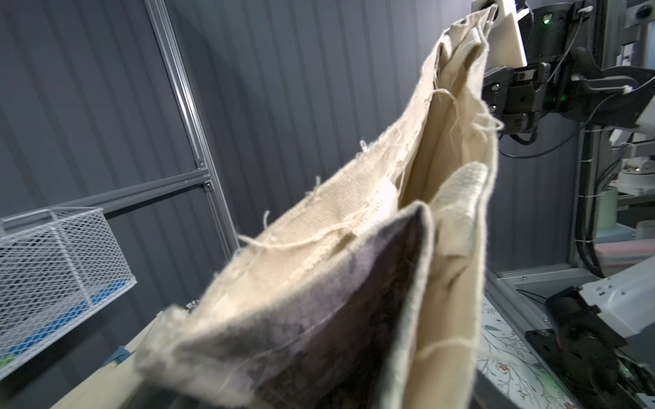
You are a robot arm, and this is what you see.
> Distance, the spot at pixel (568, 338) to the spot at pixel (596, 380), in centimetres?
6.9
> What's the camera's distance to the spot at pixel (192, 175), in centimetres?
59.2
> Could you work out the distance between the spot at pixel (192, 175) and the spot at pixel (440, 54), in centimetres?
62.1
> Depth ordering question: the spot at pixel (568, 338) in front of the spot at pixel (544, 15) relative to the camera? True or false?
false
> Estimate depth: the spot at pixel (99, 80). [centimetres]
41.1
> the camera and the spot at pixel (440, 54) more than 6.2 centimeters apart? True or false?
true
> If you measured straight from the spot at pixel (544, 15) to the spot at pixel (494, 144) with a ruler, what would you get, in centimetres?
33.0
